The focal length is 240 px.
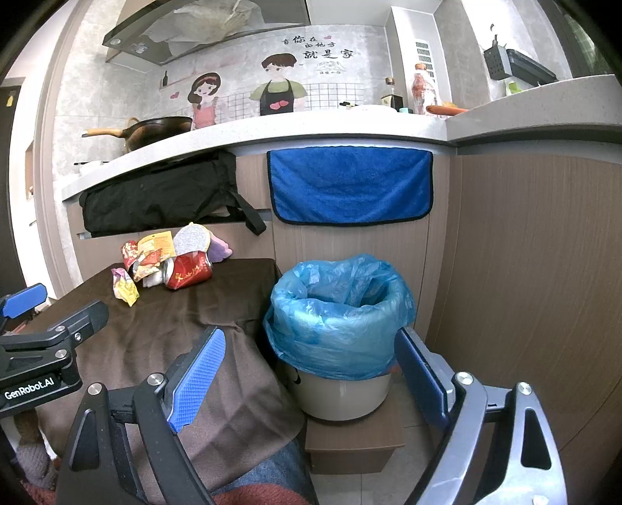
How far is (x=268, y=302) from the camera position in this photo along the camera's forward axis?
0.469 meters

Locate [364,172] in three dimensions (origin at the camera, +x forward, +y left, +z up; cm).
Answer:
(47.2, -11.4, 19.4)

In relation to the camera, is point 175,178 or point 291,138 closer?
point 291,138

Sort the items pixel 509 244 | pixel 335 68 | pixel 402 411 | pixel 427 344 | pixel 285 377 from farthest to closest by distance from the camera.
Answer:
1. pixel 335 68
2. pixel 427 344
3. pixel 402 411
4. pixel 285 377
5. pixel 509 244

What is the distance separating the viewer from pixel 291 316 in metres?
0.347

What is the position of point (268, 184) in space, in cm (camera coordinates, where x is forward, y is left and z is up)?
(51.5, 9.3, 18.0)

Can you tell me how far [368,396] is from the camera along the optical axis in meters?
0.406

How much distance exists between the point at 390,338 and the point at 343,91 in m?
1.036

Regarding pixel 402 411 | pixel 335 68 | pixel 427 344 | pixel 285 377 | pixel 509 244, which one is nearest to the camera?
pixel 509 244

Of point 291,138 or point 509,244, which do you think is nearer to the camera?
point 509,244

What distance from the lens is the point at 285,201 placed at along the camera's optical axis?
51.1cm

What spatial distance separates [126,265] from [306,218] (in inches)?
17.81

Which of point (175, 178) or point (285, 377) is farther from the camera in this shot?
point (175, 178)

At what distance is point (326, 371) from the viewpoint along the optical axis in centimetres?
34.4

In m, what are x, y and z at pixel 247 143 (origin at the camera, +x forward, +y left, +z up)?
(0.480, 0.142, 0.272)

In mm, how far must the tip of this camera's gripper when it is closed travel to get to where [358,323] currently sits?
214

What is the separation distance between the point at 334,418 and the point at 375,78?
1.261 metres

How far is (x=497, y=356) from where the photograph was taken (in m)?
0.289

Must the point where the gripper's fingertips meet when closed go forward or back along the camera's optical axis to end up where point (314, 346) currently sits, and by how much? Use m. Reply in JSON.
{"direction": "forward", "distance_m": 0.208}

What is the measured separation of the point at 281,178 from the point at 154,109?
1176mm

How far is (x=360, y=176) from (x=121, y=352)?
541 millimetres

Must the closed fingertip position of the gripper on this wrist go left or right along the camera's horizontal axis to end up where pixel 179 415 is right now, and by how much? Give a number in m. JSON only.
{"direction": "left", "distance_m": 0.043}

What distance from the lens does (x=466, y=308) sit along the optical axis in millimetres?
415

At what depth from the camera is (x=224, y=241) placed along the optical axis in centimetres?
57.6

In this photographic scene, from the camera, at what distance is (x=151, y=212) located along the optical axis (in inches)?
21.48

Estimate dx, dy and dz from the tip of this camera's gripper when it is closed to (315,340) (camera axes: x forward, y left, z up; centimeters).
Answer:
(20.5, -0.7, -7.3)

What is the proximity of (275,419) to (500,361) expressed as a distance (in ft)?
1.190
